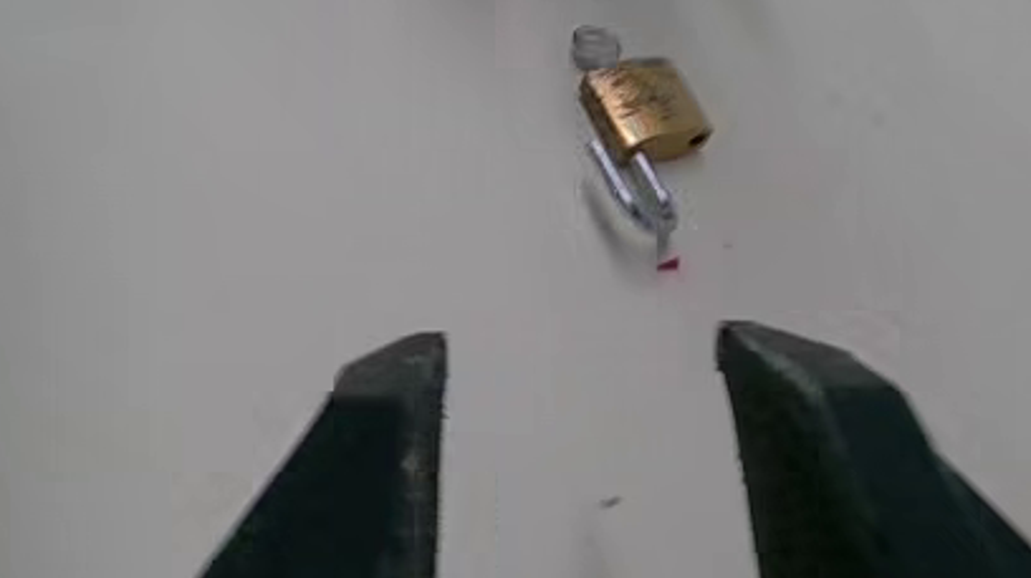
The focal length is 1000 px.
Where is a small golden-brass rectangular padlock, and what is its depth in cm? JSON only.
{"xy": [638, 104], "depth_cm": 21.6}
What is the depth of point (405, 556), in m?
0.07
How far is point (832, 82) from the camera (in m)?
0.25
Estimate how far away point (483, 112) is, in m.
0.23
